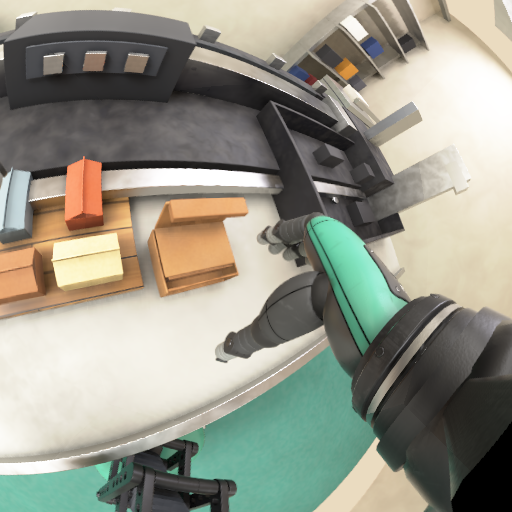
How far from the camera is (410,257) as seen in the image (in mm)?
2250

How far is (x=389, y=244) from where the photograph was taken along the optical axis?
3.385 ft

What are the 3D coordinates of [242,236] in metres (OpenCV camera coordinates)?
(-0.029, -0.042, 0.472)

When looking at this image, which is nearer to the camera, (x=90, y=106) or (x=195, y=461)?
(x=90, y=106)

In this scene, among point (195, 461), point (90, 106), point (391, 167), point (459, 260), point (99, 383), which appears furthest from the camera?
point (391, 167)

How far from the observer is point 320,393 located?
4.778 feet

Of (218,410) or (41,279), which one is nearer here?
(41,279)

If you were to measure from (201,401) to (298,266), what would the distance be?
1.232ft

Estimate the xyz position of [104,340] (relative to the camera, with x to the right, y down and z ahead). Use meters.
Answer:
(-0.231, 0.129, 0.260)

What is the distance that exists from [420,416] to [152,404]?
370 millimetres

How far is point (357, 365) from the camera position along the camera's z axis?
0.067 metres

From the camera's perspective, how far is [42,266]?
210mm

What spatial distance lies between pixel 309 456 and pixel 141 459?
1473 mm

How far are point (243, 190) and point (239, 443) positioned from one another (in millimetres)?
1392

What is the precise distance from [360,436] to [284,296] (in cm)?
267.0

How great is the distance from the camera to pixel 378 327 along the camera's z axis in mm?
66

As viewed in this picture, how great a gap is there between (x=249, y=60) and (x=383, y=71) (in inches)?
112.51

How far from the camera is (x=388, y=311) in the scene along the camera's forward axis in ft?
0.226

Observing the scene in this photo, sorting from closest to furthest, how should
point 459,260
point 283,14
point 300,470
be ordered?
point 300,470 < point 283,14 < point 459,260

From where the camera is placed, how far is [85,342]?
9.46 inches

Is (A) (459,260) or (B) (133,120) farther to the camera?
(A) (459,260)

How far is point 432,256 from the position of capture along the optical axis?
6.619 feet

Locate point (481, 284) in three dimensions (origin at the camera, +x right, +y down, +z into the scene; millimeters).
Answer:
(2578, 326, 1524)
